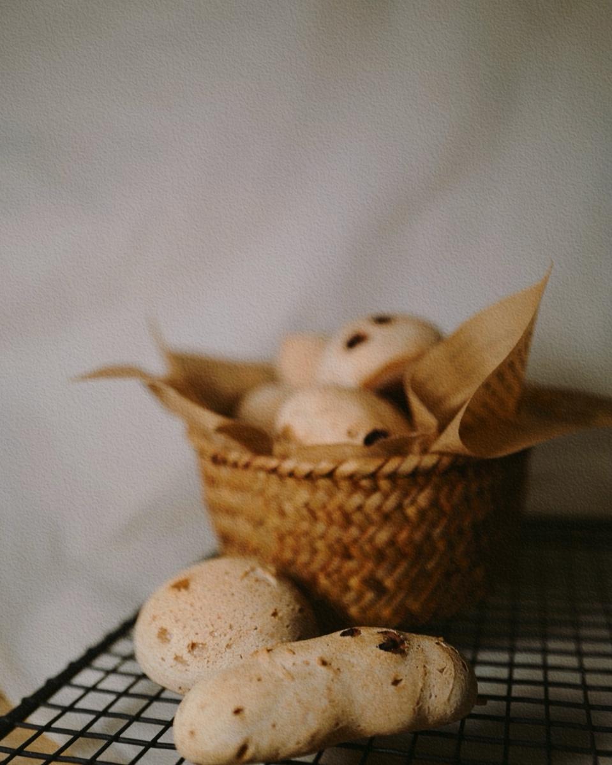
> Estimate the distance between the camera and the oval bread roll near (x=216, y=619). (in millimetres)
526
> Compute the depth of the woven basket near (x=369, y=527) in camera coordinates. (in millimetres)
553
> What size is the woven basket near (x=369, y=527) along its longest edge (millimetres)?
165
